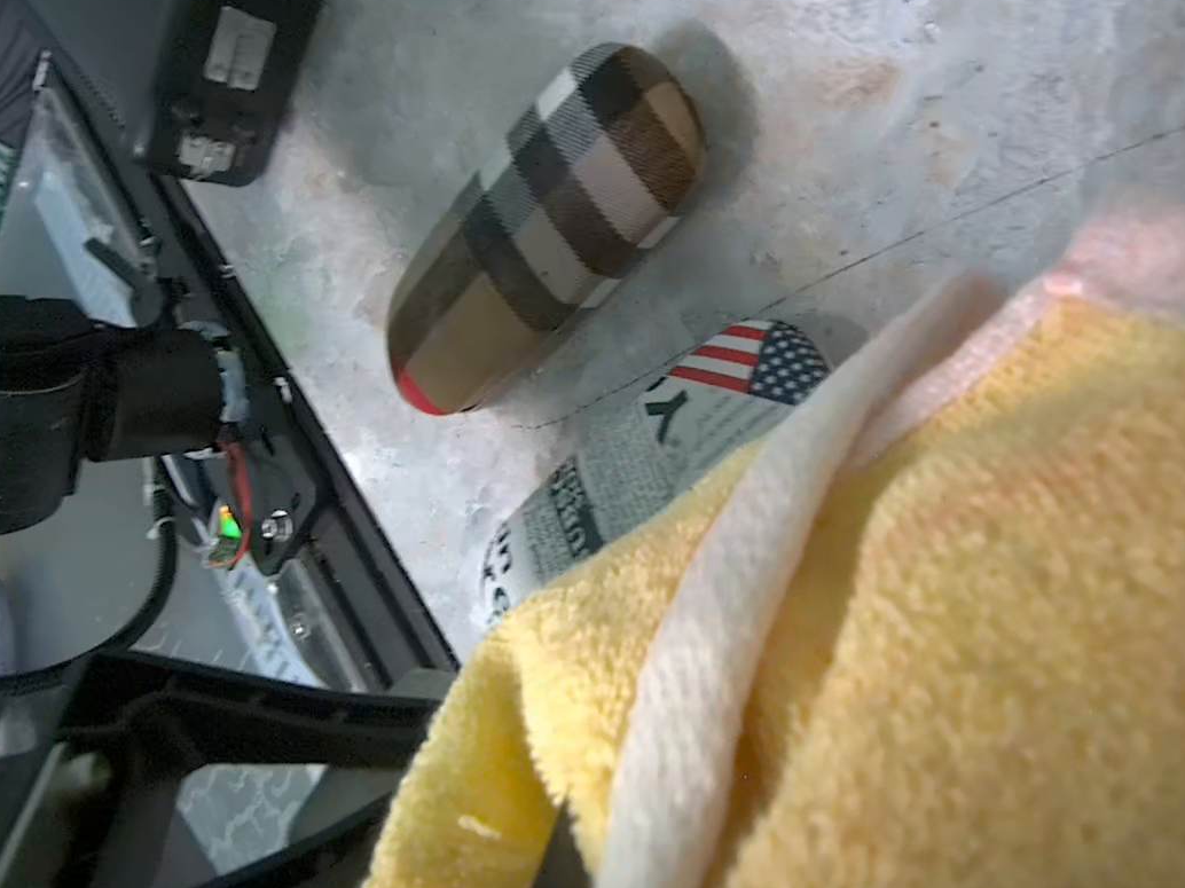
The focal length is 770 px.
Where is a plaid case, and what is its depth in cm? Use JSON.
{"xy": [548, 233], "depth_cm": 26.5}
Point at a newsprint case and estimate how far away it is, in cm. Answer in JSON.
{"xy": [662, 445], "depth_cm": 24.6}
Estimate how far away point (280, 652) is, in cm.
41.8
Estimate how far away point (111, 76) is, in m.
0.369
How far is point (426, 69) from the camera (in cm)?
34.9
